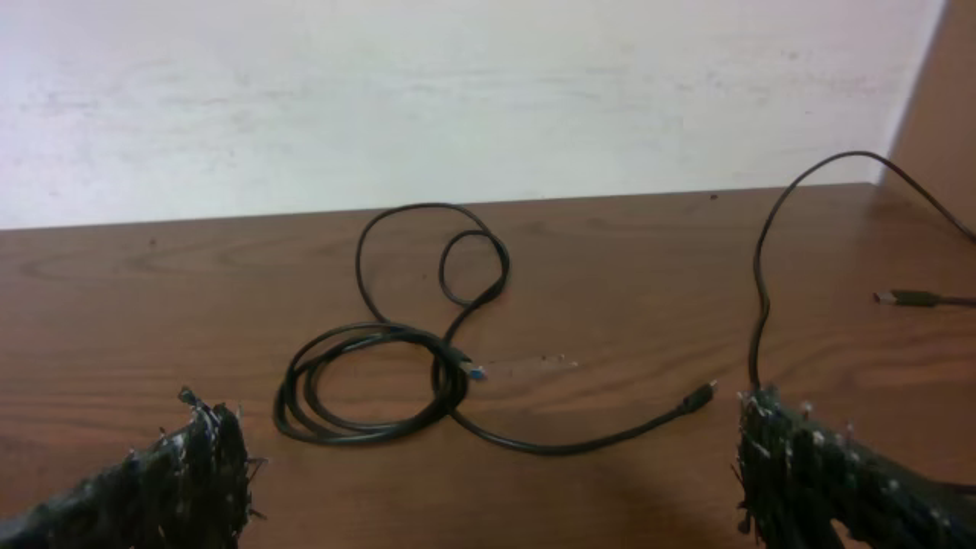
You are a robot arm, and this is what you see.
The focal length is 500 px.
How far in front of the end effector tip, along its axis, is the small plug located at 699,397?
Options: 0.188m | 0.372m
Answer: 0.188m
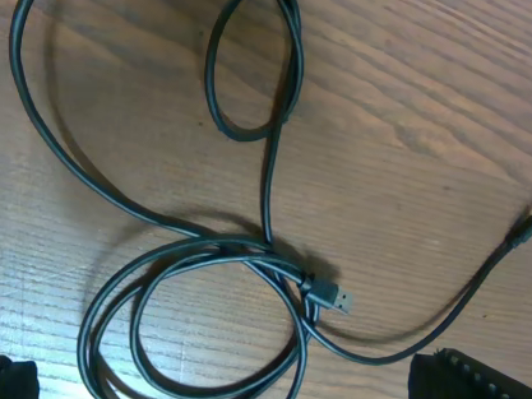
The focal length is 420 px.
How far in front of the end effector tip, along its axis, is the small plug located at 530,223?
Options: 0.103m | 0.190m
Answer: 0.190m
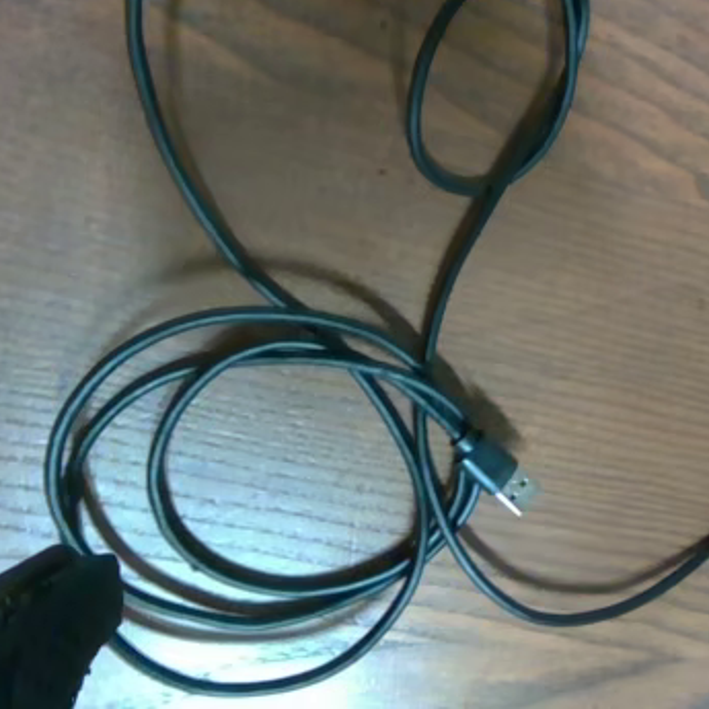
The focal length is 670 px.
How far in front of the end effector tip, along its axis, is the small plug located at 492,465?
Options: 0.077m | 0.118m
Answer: 0.118m
